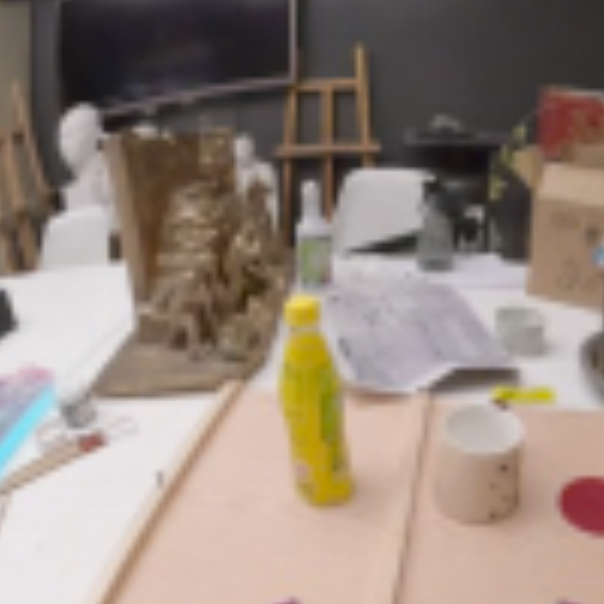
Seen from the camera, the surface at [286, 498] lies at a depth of 55.4 cm.
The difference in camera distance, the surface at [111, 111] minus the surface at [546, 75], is 42.6 cm.
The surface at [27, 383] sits 82.6 cm from the camera.
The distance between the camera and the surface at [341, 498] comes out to 53.2 cm.
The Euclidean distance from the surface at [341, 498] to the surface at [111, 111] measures 277.3 cm.
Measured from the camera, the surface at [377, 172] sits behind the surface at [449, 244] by 87.8 cm.
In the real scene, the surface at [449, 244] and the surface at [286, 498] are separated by 75.4 cm, point to point.
